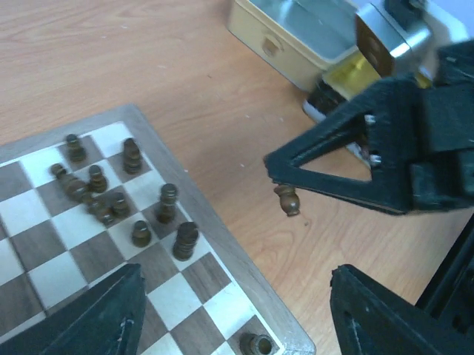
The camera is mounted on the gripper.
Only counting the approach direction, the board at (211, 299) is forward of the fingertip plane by 0.093 m.
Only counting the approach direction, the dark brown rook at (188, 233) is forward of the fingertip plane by 0.088 m.
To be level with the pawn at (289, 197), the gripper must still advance 0.091 m.
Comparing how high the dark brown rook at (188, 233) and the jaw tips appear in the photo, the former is higher.
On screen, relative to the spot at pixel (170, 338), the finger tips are higher.
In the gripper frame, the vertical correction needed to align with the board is 0.108 m down.
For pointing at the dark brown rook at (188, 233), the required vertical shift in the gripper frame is down.
